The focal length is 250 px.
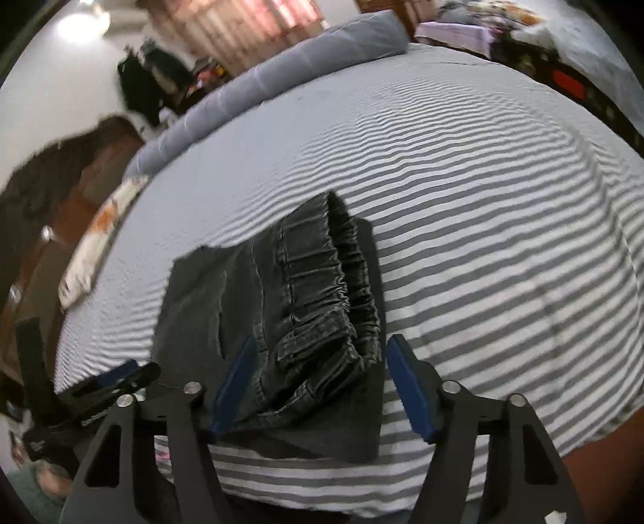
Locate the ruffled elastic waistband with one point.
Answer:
[322,290]

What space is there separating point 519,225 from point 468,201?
0.190ft

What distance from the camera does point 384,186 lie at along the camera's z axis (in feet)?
0.85

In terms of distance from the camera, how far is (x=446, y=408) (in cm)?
6.4

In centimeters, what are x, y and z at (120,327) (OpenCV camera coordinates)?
(-38.2, 10.3, 35.0)

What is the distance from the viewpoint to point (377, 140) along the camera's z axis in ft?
1.04

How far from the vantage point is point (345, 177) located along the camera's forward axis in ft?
0.97

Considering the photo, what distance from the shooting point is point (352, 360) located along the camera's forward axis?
137 mm

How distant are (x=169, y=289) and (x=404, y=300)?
1.044 ft

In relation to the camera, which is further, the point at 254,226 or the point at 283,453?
the point at 254,226

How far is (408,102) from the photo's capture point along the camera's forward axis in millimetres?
362

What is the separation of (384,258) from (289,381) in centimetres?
13.2

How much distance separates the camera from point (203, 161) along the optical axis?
617 millimetres

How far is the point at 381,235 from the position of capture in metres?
0.23

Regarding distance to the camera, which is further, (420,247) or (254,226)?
(254,226)

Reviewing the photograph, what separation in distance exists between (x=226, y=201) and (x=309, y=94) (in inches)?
18.69

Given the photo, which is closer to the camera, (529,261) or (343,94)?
(529,261)

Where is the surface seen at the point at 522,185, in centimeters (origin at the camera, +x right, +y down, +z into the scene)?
(21.9, -9.5, 18.8)
